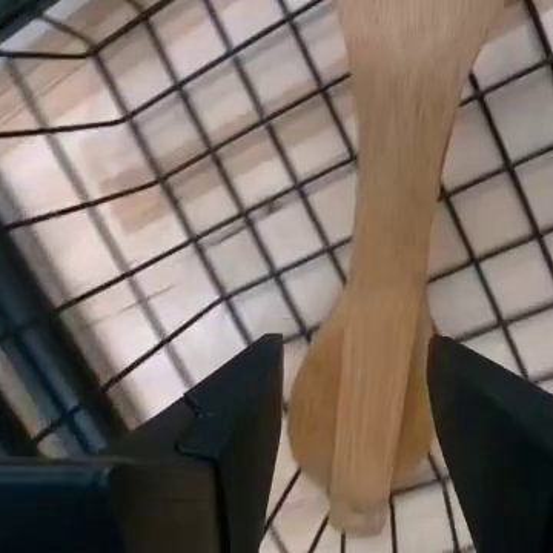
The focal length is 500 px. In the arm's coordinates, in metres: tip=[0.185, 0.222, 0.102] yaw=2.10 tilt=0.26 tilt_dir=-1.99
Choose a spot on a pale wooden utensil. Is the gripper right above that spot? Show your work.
Pale wooden utensil: at (394, 183)
Going straight down, the gripper lands at: (366, 323)
Error right in the image ≈ 0.008 m
Error up in the image ≈ 0.041 m
Image right, in the arm's axes = (cos(yaw), sin(yaw)) = (cos(2.10), sin(2.10)) = (-0.505, 0.863)
Image up, in the arm's axes = (-sin(yaw), cos(yaw)) = (-0.863, -0.505)
Move = error right × image right + error up × image up = 0.008 × (-0.505, 0.863) + 0.041 × (-0.863, -0.505) = (-0.039, -0.014) m
Target = tip + move = (0.185, 0.222) + (-0.039, -0.014) = (0.146, 0.208) m
Length of the move = √((-0.039)² + (-0.014)²) = 0.041 m
Lined up (within 0.02 m)? 0.041 ≥ 0.02, so no
